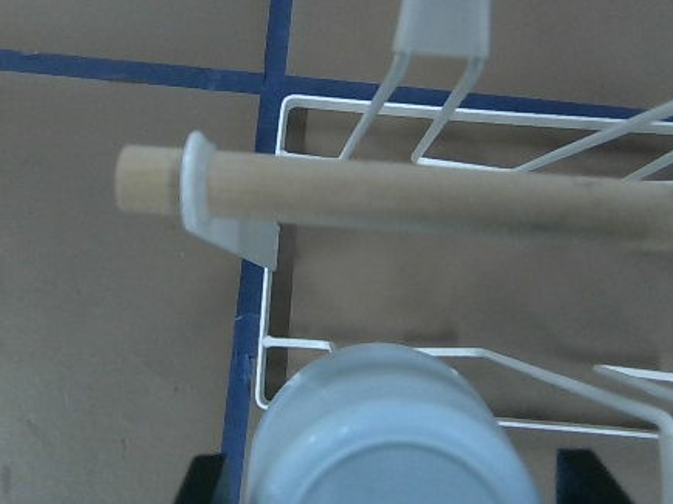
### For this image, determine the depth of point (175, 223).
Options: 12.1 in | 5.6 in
12.1 in

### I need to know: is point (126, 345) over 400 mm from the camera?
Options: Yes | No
No

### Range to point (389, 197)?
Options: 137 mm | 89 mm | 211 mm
137 mm

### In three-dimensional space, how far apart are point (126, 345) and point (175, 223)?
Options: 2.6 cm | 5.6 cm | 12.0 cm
5.6 cm

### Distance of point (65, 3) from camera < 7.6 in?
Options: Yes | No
No

